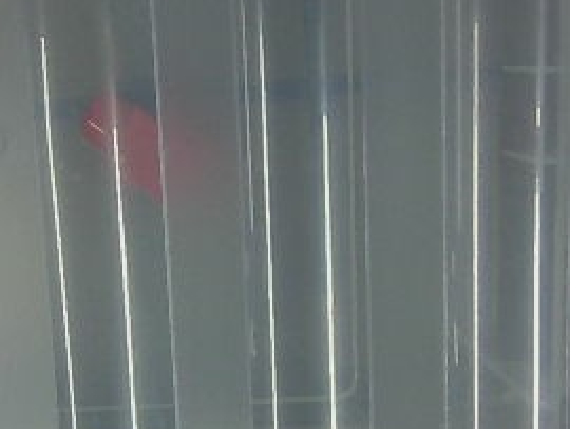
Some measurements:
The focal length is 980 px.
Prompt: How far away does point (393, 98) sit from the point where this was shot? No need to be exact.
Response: 29 cm

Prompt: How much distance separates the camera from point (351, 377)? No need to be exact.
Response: 31 cm

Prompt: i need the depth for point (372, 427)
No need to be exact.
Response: 31 cm

